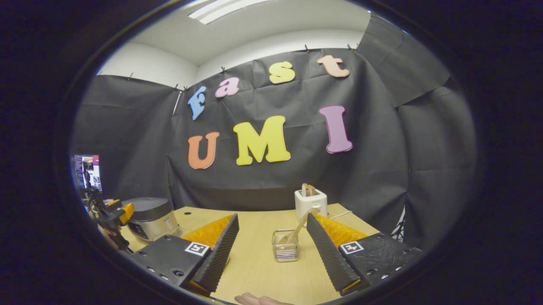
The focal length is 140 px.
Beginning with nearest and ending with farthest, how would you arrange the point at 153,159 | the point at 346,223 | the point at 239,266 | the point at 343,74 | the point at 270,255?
the point at 239,266, the point at 270,255, the point at 346,223, the point at 343,74, the point at 153,159

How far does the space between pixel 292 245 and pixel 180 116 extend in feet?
5.052

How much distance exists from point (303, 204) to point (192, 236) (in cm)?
51.5

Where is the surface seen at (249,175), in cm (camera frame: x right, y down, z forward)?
(-12.2, 7.1, 86.8)

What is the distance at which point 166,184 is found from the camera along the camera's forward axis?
3.523 ft

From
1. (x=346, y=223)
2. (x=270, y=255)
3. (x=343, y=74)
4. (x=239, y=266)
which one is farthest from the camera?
(x=343, y=74)

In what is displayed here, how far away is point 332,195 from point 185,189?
1.142 m

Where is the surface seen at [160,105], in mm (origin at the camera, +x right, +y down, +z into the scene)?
(-1208, -754, 1048)

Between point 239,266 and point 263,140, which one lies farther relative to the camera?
point 263,140

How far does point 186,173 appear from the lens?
101.3cm

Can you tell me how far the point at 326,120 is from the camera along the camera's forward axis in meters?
0.717

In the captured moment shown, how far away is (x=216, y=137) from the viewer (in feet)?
3.198

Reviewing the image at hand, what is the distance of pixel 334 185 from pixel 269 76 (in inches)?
38.74

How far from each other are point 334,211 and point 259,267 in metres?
0.530

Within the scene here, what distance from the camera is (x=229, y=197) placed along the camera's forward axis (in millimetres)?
901

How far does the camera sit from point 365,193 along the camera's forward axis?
2.182 ft

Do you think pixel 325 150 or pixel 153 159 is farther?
pixel 153 159

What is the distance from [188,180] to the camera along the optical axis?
100.5 centimetres

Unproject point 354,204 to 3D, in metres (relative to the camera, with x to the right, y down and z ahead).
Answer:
(0.513, 0.266, 0.696)

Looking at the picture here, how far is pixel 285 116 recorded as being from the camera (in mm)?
812

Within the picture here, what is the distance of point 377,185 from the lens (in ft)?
2.056

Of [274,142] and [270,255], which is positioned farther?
[274,142]

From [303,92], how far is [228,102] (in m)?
0.576
